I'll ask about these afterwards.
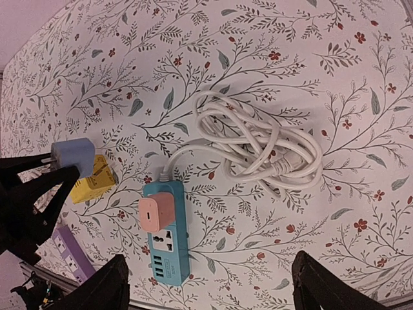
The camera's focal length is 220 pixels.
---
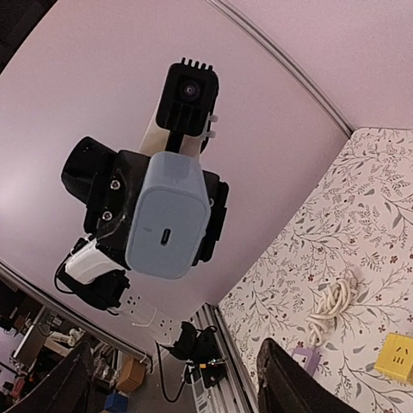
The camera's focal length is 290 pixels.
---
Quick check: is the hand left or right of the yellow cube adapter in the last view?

left

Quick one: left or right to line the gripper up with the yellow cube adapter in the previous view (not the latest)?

left

